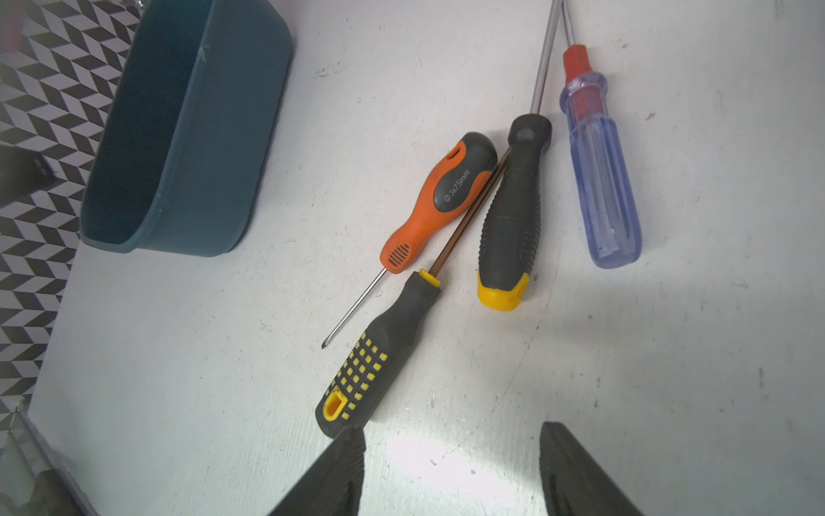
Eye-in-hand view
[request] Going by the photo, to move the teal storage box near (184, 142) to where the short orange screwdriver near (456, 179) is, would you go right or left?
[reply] right
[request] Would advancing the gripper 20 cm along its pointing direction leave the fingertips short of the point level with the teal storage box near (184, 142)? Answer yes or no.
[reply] no
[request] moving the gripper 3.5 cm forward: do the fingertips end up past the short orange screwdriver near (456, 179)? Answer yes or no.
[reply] no
